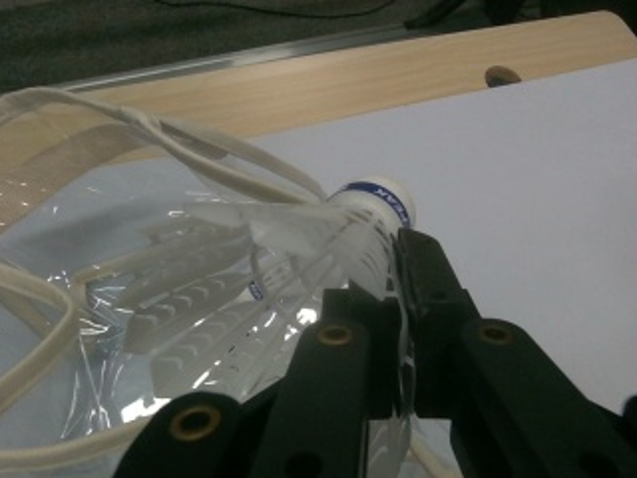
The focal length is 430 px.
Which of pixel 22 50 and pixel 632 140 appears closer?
pixel 632 140

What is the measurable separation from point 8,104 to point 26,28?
48.80 inches

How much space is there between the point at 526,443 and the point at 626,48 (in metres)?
0.699

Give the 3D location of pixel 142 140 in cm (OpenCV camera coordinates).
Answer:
(-10.9, -6.2, 27.8)

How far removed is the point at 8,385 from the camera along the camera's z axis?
15.8cm

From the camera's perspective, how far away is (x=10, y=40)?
1.187 metres

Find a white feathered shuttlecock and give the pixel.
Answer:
(325,243)

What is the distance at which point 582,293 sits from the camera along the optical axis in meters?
0.381

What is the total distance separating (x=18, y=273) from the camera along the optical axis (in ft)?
0.668

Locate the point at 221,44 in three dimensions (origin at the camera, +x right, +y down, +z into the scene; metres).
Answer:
(-0.280, -0.569, 1.284)

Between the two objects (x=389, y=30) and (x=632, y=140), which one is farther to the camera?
(x=389, y=30)

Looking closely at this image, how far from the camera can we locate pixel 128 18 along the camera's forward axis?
1267mm

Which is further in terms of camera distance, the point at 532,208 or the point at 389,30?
the point at 389,30

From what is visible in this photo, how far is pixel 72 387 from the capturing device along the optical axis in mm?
307

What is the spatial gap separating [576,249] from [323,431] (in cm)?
42.6

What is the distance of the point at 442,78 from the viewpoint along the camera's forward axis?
0.488 meters

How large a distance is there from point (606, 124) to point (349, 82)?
0.969 feet

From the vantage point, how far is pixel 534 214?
16.05 inches
